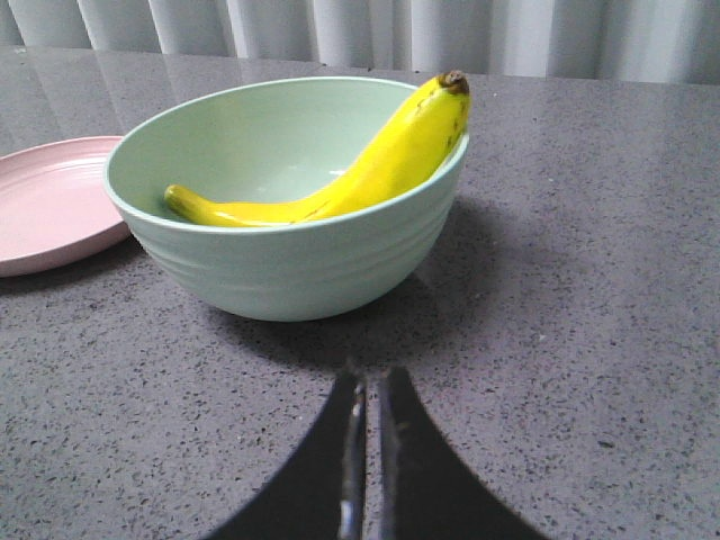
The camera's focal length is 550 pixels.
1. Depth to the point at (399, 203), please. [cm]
23.5
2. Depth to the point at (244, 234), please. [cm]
22.3
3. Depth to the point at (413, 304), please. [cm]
32.4
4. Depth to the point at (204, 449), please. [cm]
25.1
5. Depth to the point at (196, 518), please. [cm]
22.5
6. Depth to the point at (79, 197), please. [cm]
45.8
